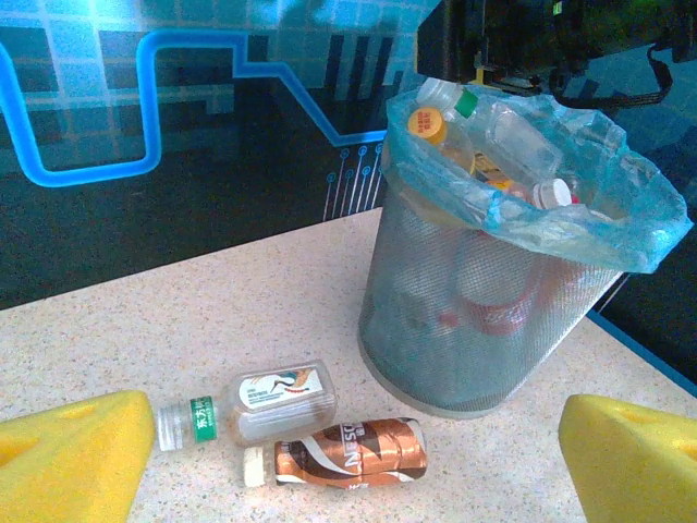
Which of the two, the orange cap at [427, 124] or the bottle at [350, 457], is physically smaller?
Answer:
The orange cap.
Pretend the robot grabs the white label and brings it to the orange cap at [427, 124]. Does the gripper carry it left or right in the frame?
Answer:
Right.
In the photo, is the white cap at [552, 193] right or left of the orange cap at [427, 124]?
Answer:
Right.
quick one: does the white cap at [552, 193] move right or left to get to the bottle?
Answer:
Left.
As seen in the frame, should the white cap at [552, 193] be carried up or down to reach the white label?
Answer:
Down.
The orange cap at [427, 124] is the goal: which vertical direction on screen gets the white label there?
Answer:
Up.
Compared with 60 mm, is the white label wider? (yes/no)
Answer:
No.
